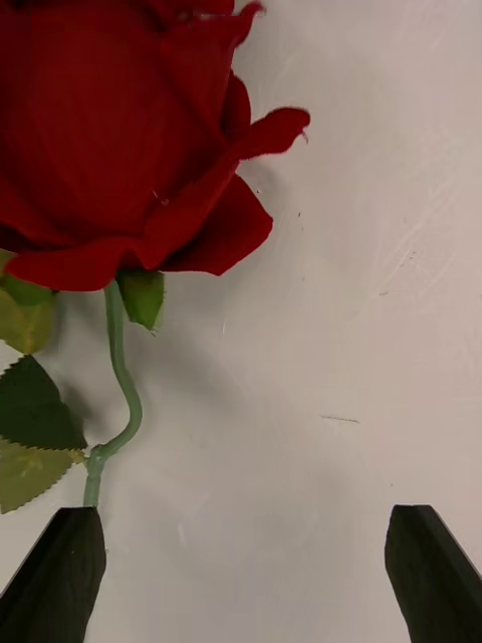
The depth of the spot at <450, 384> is 15.6 cm.
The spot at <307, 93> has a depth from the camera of 12.7 cm.
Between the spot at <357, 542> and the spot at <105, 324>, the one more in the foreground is the spot at <105, 324>.
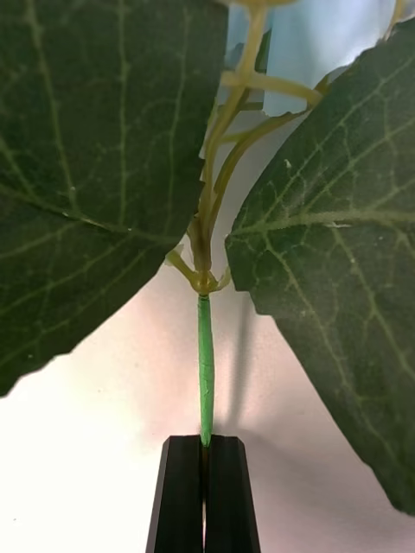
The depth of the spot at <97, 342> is 11.9 cm.
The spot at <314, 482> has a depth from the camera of 9.7 cm.
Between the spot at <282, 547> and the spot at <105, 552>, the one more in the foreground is the spot at <282, 547>.
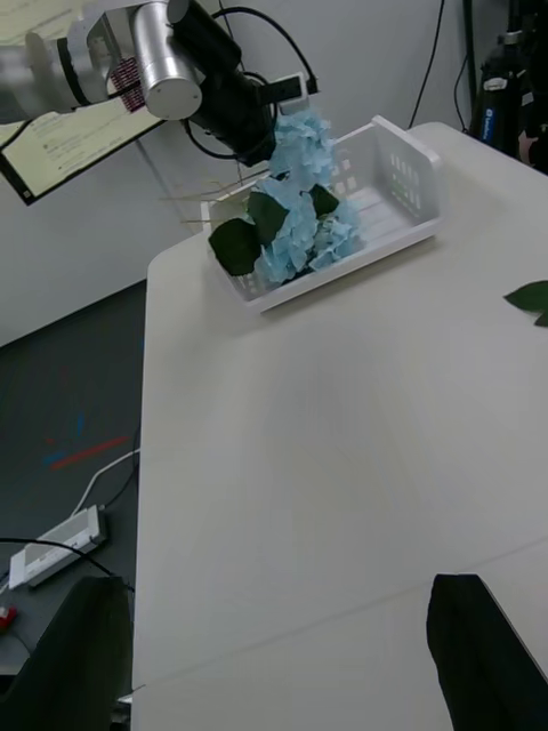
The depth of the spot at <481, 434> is 45.7 cm.
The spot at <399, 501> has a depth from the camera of 44.4 cm.
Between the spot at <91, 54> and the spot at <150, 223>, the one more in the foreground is the spot at <91, 54>.
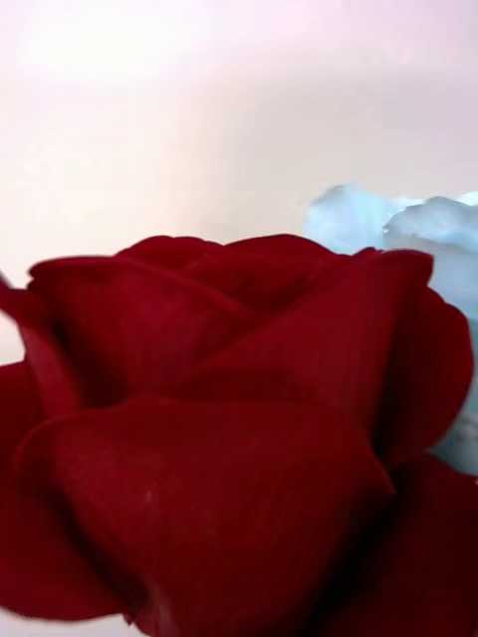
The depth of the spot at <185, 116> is 14.3 cm.
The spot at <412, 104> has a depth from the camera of 13.7 cm.
